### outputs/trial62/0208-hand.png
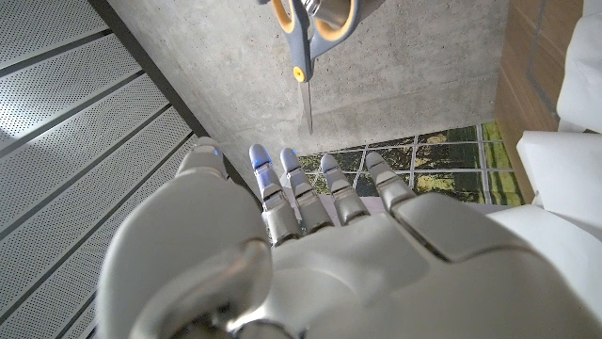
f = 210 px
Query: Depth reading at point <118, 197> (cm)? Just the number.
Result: 107.9
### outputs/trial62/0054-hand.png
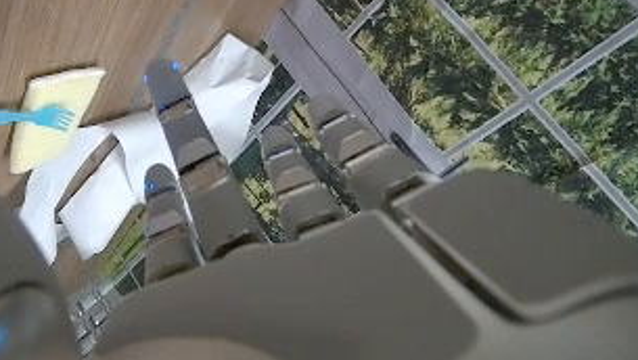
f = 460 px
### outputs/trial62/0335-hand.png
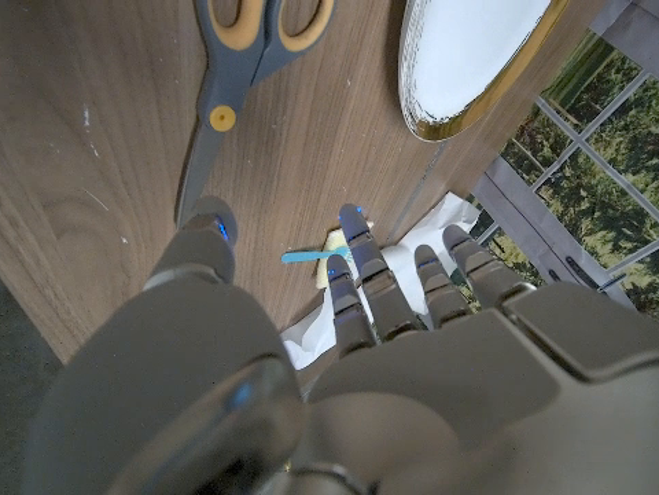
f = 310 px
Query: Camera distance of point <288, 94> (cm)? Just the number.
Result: 23.8
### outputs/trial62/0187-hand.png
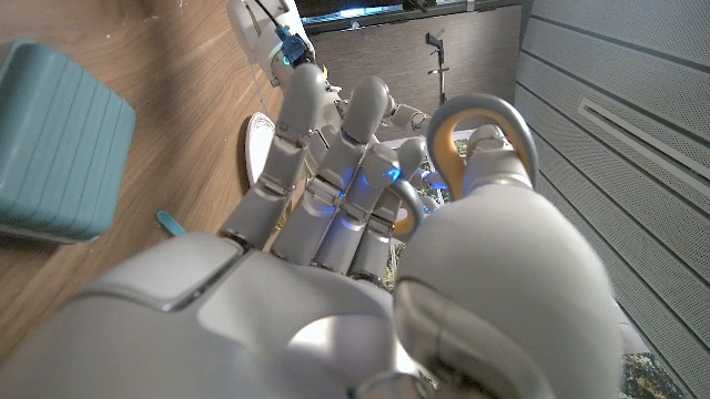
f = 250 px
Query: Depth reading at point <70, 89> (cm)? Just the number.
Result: 17.6
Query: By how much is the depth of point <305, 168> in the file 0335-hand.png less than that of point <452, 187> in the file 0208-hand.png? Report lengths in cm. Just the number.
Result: 35.6
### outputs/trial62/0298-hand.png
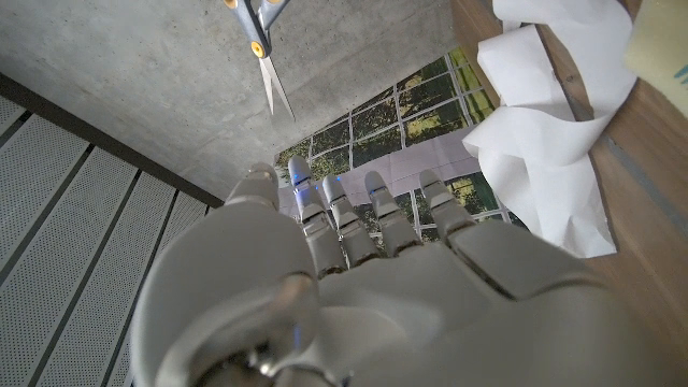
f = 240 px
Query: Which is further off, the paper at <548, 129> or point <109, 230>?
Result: point <109, 230>
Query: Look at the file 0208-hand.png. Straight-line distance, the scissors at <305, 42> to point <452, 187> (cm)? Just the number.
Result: 69.0
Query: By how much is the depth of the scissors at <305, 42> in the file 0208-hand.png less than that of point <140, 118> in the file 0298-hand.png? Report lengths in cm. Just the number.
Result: 89.2
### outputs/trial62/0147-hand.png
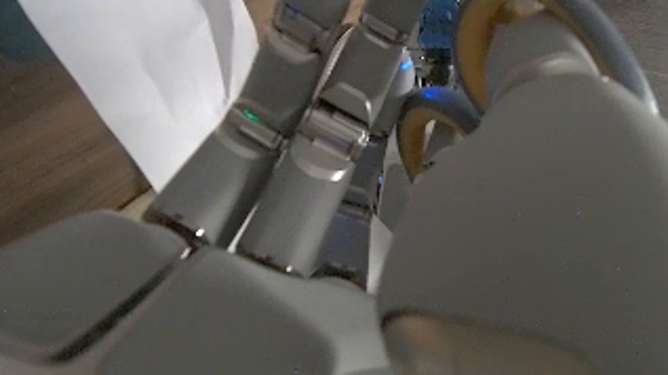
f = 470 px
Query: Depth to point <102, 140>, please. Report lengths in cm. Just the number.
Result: 32.4
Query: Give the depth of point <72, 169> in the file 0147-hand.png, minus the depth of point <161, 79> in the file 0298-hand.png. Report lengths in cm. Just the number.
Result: -64.3
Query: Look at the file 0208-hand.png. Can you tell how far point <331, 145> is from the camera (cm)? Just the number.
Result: 115.6
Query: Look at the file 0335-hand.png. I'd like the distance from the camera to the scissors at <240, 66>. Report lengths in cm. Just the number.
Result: 19.1
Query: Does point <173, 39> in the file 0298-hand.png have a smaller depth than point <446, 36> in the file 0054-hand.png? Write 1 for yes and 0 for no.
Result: 0
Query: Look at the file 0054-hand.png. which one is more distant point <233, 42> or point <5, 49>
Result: point <233, 42>
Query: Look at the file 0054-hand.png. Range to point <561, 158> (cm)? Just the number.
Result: 61.0
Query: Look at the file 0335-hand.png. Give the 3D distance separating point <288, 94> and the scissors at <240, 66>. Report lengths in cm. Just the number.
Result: 5.3
